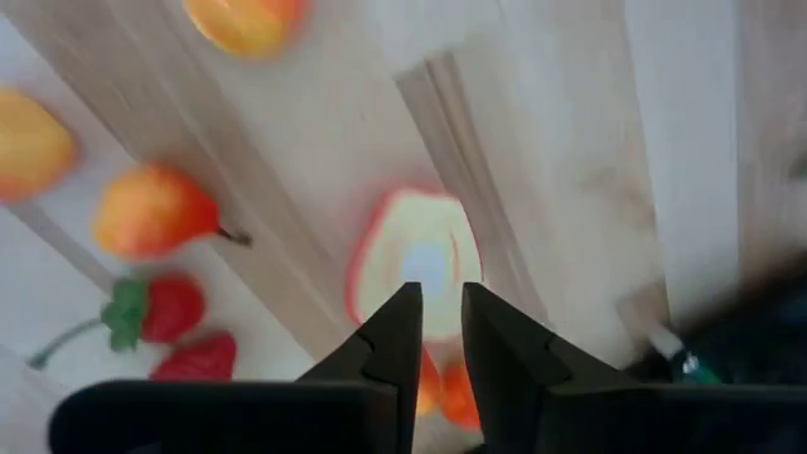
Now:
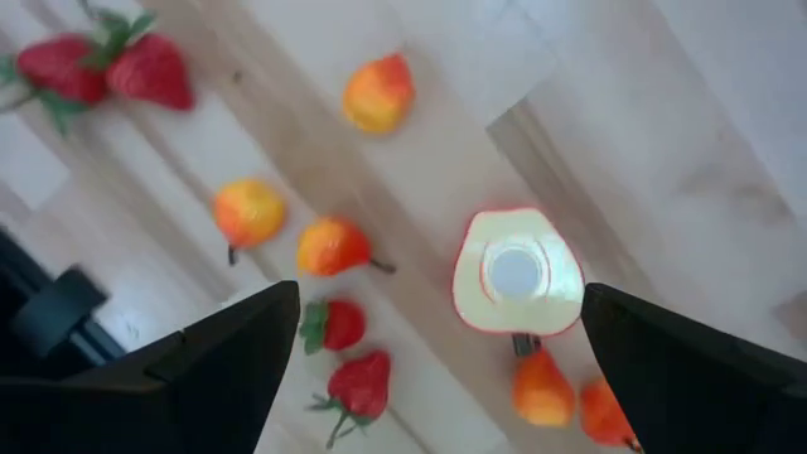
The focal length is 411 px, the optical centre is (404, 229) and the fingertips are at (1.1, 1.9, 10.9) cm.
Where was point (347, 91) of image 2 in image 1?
out of view
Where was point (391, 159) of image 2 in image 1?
[259, 96]
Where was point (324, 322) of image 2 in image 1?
[142, 311]
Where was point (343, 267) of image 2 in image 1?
[174, 244]
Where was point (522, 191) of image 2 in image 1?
[424, 165]
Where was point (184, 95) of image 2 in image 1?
out of view
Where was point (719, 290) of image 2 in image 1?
[581, 284]
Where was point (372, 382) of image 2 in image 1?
[211, 373]
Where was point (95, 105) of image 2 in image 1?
out of view
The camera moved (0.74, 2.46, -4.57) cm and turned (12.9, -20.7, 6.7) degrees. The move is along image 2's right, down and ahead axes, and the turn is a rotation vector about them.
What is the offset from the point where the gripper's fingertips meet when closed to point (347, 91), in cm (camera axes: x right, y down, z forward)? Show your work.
In image 1: out of view, so can't triangulate
Estimated depth ≈ 16.8 cm
Right of the camera = (x - centre x) × depth / focal length = (347 - 404) × 16.8 / 411 = -2.3 cm
Down from the camera = (y - centre y) × depth / focal length = (91 - 229) × 16.8 / 411 = -5.6 cm
Offset = (right, down, depth) - fingertips = (-2.3, -5.6, 16.8) - (1.1, 1.9, 10.9) = (-3.4, -7.5, 5.9) cm
Between the fingers? no
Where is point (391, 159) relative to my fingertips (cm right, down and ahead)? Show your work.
In image 1: (259, 96)
Lens distortion: small
Without the rotation = (259, 96) rotated by (-12.9, 20.7, -6.7) degrees = (408, 206)
Parallax in y = 206 - 159 = 47 px
Pixels from centre = 206 - 229 = -23 px
Depth = (focal length × move down - pixels from centre × move ahead) / parallax = (411 × 2.46 - (-23) × (-4.57)) / 47 = (1011.06 - 105.11) / 47 = 905.95 / 47 = 19.3 cm
Right of the camera = (x - centre x) × depth / focal length = (391 - 404) × 19.3 / 411 = -0.6 cm
Down from the camera = (y - centre y) × depth / focal length = (159 - 229) × 19.3 / 411 = -3.3 cm
Offset = (right, down, depth) - fingertips = (-0.6, -3.3, 19.3) - (1.1, 1.9, 10.9) = (-1.7, -5.2, 8.4) cm
Between the fingers? no
